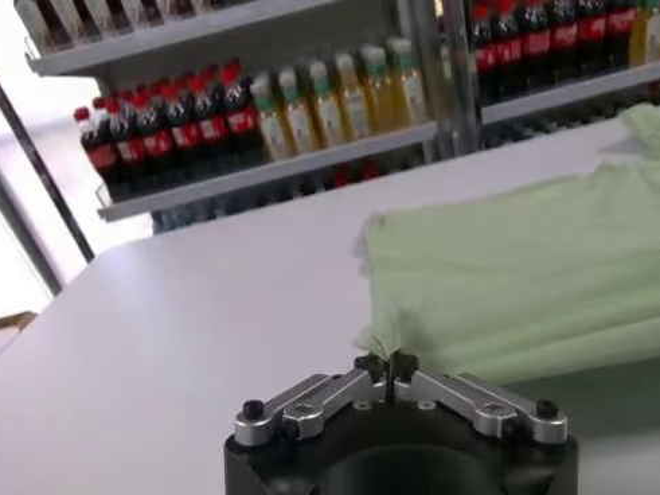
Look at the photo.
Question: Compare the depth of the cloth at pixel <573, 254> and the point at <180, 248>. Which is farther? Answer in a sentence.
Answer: Between the cloth at pixel <573, 254> and the point at <180, 248>, the one lying at greater depth is the point at <180, 248>.

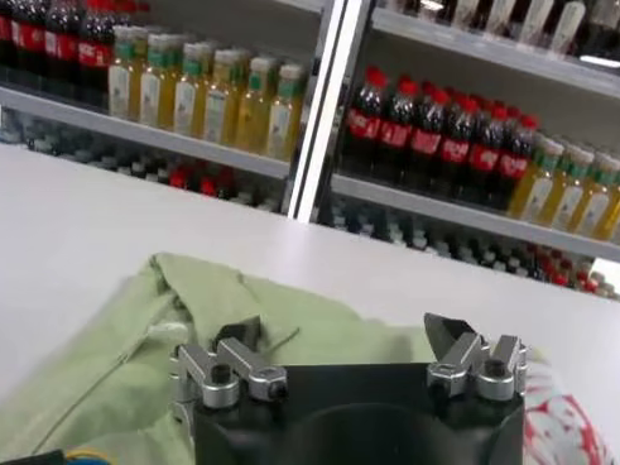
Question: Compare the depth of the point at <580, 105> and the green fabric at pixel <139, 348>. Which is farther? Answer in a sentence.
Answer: Between the point at <580, 105> and the green fabric at pixel <139, 348>, the one lying at greater depth is the point at <580, 105>.

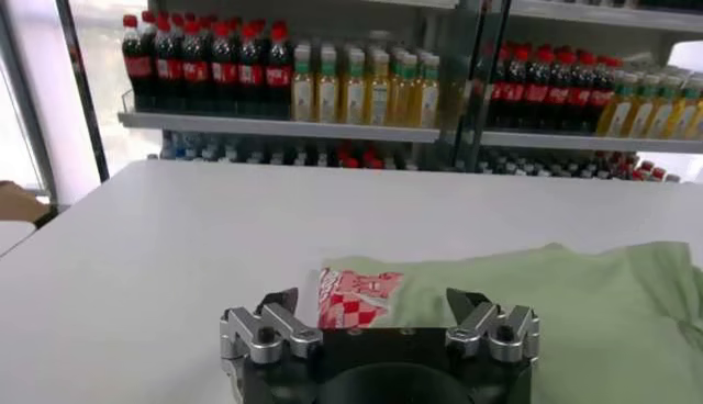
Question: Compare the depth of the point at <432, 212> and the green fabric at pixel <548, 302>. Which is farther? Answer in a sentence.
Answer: Between the point at <432, 212> and the green fabric at pixel <548, 302>, the one lying at greater depth is the point at <432, 212>.

